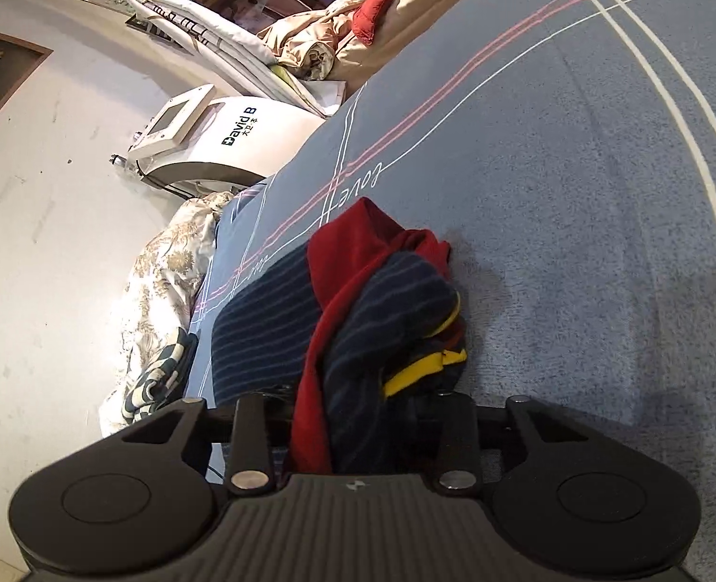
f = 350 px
> What depth does the camera see the spot at (130, 246) at?
a) 43.1in
b) 29.3in
a) 43.1in
> Let me check the distance from the spot at (239, 255) to the spot at (225, 245).
a) 1.7in
b) 3.7in
c) 8.1in
d) 17.3in
c) 8.1in
> what is distance of the spot at (119, 289) to the camera
a) 21.2in
b) 5.6in
c) 41.4in
d) 10.9in
c) 41.4in
> How far from the camera would you say the spot at (225, 245) is?
a) 65.2in
b) 128.9in
c) 255.0in
d) 33.0in
d) 33.0in
